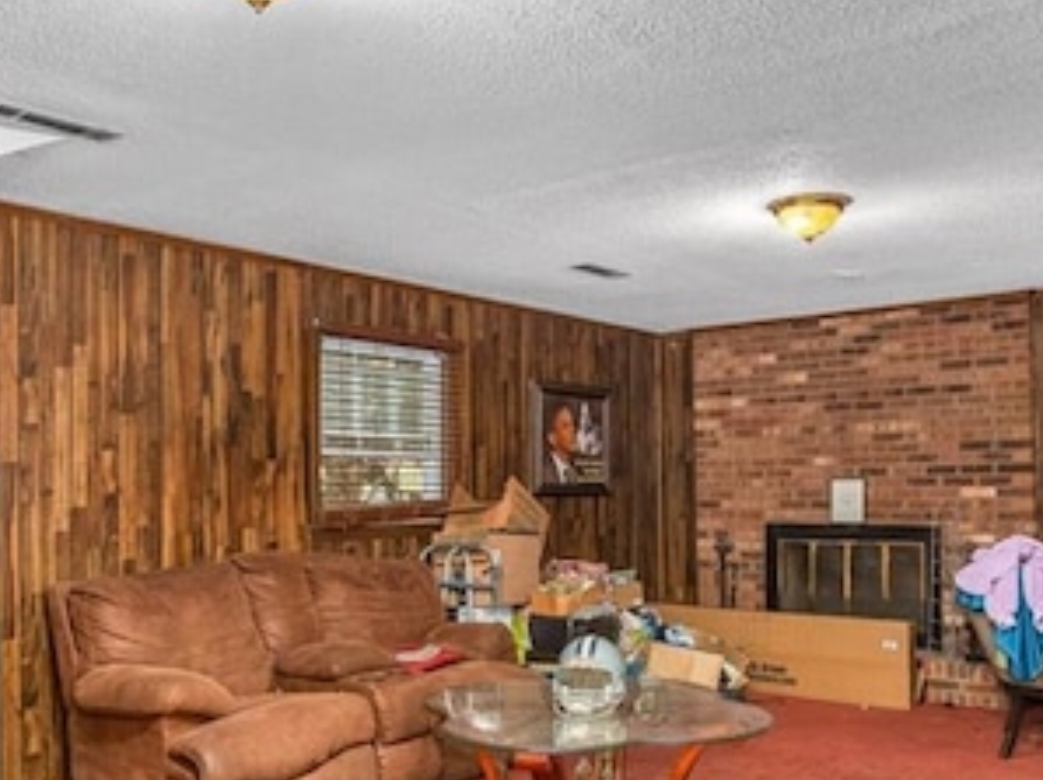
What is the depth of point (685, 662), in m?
5.223
